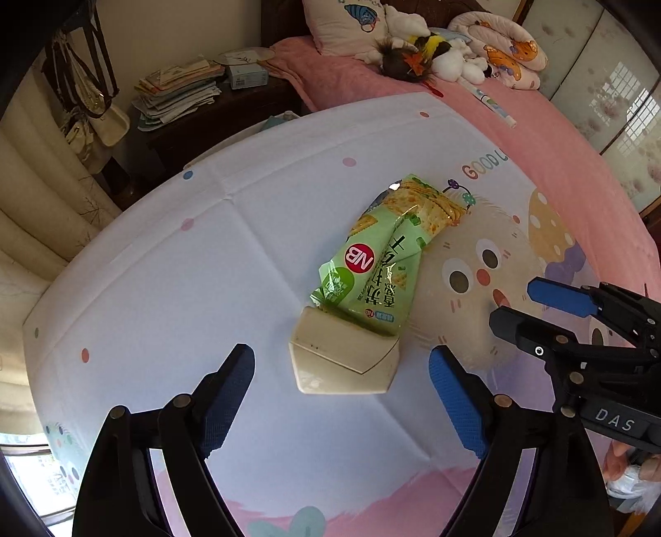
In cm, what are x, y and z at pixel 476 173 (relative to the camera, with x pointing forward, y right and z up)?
(23.8, 14.7, 12.1)

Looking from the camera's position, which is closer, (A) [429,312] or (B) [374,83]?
(A) [429,312]

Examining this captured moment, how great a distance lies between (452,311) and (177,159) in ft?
2.619

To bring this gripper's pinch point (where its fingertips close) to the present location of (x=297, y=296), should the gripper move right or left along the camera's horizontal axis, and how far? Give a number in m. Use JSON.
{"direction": "left", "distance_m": 0.030}

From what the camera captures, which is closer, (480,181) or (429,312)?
(429,312)

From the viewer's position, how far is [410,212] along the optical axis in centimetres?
15.8

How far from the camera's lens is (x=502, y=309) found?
0.118 meters

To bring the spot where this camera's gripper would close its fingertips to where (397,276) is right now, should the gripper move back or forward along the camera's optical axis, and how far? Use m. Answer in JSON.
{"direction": "forward", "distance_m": 0.039}

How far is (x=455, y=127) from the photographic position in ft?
0.892

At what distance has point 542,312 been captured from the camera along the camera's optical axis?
187 mm

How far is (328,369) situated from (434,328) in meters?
0.082

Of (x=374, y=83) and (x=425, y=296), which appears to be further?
(x=374, y=83)

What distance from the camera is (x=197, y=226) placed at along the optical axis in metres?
0.176

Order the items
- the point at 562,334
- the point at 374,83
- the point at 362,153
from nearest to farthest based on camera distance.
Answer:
the point at 562,334
the point at 362,153
the point at 374,83

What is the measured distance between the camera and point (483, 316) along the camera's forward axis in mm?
177

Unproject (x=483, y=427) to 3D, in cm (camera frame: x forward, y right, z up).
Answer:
(6.3, 4.5, -4.6)

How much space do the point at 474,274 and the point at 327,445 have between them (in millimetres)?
166

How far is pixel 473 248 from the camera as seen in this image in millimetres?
199

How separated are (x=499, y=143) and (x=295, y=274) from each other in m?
0.685

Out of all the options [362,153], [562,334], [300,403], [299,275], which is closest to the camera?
[562,334]

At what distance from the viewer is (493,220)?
0.215m

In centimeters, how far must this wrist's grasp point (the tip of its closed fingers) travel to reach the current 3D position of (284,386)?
4.7

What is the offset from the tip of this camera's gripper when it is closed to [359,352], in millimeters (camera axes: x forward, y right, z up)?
(3, 9, -2)

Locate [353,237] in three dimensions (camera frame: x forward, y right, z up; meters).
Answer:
(0.150, 0.006, 0.027)

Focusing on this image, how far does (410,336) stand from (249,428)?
12.0cm

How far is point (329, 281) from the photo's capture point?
5.99 inches

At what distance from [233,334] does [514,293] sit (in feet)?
0.733
